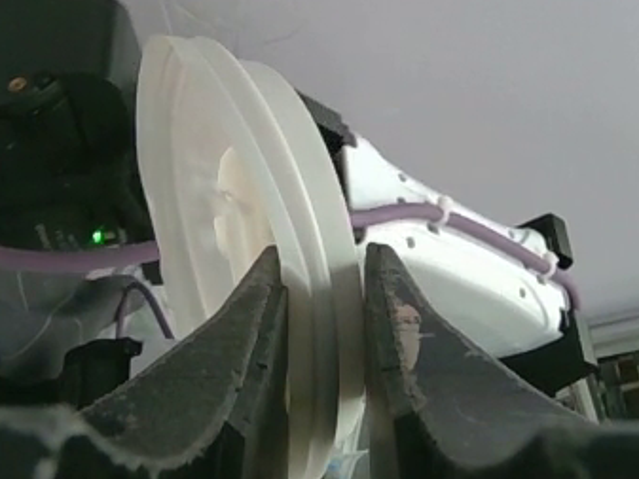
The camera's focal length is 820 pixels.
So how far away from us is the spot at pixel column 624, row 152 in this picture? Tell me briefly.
Maybe 77 centimeters.

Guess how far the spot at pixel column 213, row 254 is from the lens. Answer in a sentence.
It's roughly 17 centimeters from the lens.

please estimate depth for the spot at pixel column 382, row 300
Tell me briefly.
11 centimeters, roughly.

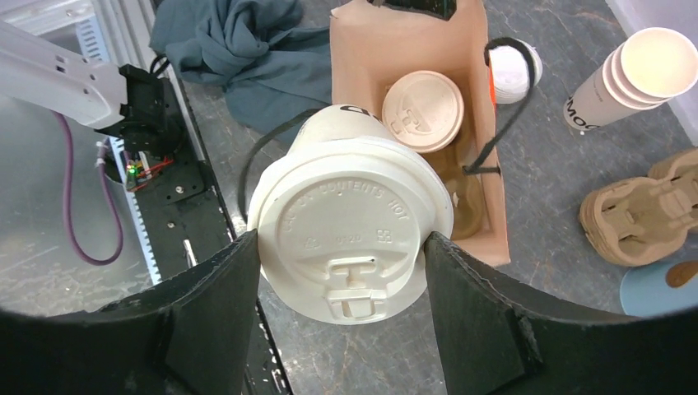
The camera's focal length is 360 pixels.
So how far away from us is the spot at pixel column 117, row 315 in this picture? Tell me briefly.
Maybe 6 centimeters.

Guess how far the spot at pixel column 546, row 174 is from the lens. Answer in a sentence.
It's roughly 54 centimeters from the lens.

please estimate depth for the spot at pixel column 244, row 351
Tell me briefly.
12 centimeters, roughly.

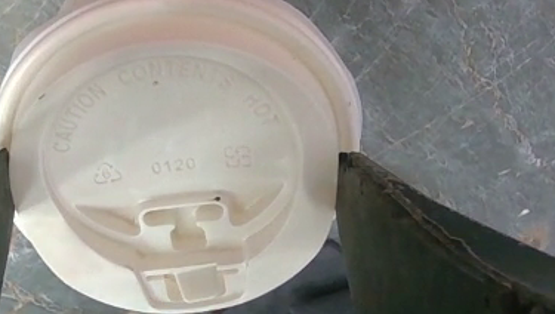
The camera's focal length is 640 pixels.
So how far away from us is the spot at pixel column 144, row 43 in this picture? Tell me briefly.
Maybe 12 centimeters.

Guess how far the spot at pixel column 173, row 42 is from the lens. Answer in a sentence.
It's roughly 13 centimeters from the lens.

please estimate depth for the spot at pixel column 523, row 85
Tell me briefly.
31 centimeters, roughly.

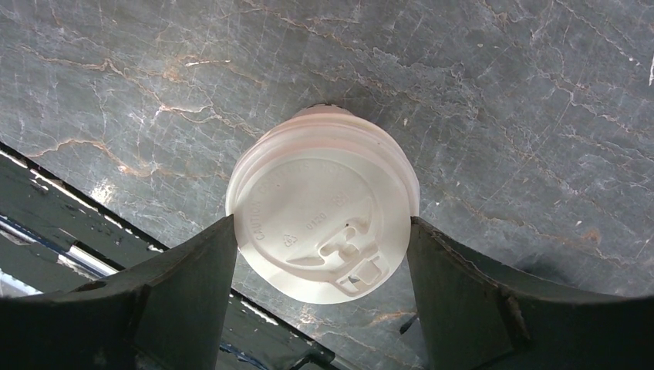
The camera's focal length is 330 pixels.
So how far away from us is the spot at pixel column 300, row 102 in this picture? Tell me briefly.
Maybe 26 centimeters.

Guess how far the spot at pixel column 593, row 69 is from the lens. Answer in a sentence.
It's roughly 25 centimeters from the lens.

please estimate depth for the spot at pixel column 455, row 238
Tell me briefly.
31 centimeters, roughly.

